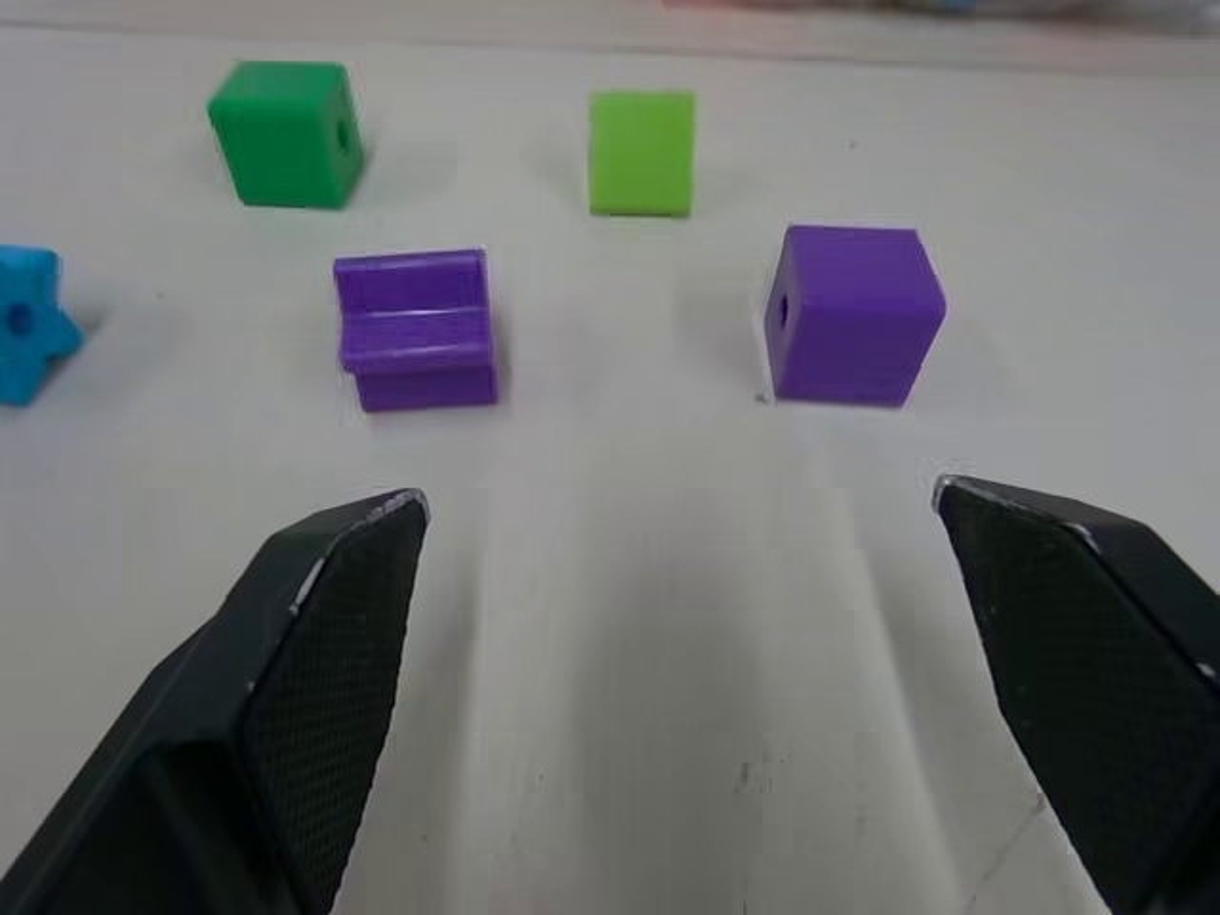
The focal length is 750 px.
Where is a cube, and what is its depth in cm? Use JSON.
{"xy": [853, 309], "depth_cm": 14.5}
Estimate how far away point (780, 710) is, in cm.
12.0
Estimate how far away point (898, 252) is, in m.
0.157
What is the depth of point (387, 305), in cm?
15.3
